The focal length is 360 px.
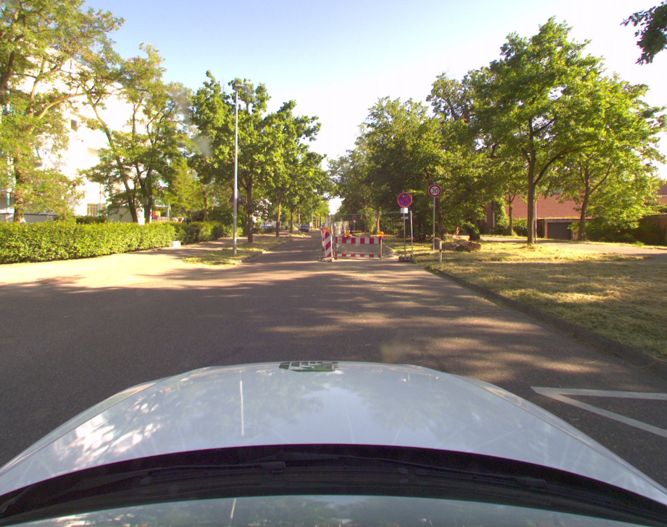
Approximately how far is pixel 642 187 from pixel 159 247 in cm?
3035

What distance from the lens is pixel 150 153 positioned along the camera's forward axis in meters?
25.5

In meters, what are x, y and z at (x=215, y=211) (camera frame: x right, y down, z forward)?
(-13.10, -5.63, 38.55)

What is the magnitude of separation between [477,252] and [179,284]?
13.1 meters

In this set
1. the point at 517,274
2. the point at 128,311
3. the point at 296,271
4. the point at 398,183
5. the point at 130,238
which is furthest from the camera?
the point at 398,183

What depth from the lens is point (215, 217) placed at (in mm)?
37784

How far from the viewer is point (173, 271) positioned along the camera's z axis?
12653 millimetres

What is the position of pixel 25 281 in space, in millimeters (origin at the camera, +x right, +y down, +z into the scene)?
(-9107, 530, 10071)

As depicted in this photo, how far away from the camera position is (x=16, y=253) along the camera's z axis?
12.8 metres

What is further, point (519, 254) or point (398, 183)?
point (398, 183)

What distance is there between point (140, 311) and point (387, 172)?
837 inches

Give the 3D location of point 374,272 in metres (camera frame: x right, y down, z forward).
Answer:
(1.25, 0.26, 11.78)

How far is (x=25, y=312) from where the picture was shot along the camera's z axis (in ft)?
21.1

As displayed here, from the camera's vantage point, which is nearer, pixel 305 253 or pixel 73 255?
pixel 73 255

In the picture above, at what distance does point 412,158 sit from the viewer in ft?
72.0

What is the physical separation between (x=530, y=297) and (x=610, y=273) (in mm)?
4582

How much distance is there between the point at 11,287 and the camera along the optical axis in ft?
29.9

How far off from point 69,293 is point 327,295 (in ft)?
21.3

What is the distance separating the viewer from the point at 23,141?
16309 millimetres

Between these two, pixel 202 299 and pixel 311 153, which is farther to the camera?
pixel 311 153

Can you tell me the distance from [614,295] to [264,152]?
67.2ft

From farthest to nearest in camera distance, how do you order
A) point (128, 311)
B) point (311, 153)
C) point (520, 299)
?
point (311, 153) > point (520, 299) > point (128, 311)

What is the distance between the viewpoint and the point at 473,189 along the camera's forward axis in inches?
870
